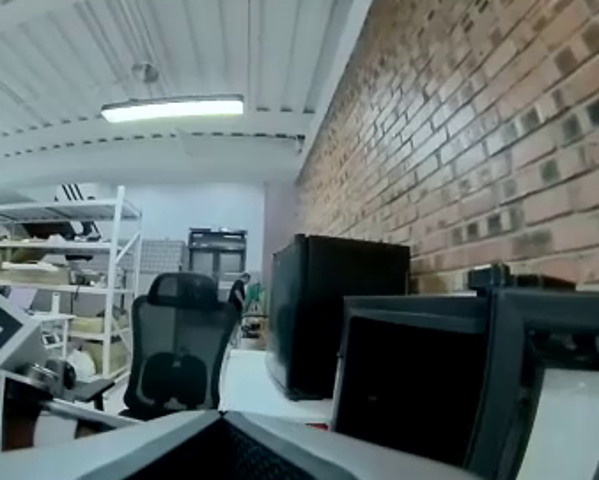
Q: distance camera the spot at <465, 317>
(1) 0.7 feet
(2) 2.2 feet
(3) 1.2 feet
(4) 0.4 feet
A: (1)
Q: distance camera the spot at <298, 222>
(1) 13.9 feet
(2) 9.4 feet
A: (2)
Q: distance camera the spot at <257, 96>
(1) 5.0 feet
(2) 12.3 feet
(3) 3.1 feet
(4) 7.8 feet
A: (4)
